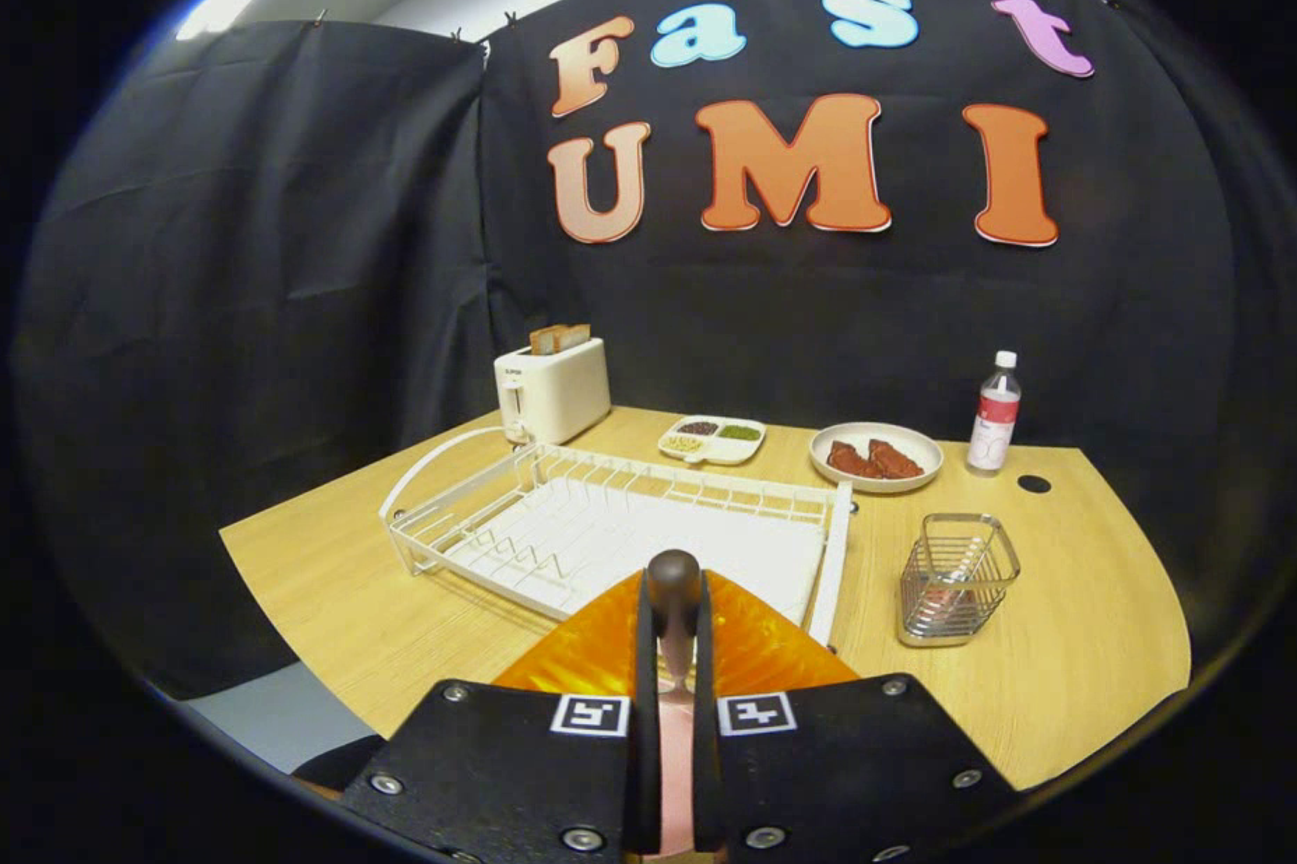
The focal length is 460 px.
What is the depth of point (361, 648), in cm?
25.7
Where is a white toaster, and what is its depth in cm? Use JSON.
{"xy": [549, 383], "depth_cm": 64.9}
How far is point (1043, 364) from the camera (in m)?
0.59
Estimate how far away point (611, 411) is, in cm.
84.6
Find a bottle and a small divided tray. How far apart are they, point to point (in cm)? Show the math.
Bottle: pixel (997, 414), depth ~ 49.3 cm
Small divided tray: pixel (705, 439), depth ~ 67.5 cm
Gap in the image plane ~ 38.2 cm
Depth gap = 67.5 - 49.3 = 18.2 cm
Distance = sqrt(gap in the image plane**2 + depth gap**2) = sqrt(38.2**2 + 18.2**2) = 42.3 cm
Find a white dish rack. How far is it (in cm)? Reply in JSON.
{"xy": [562, 516], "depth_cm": 47.8}
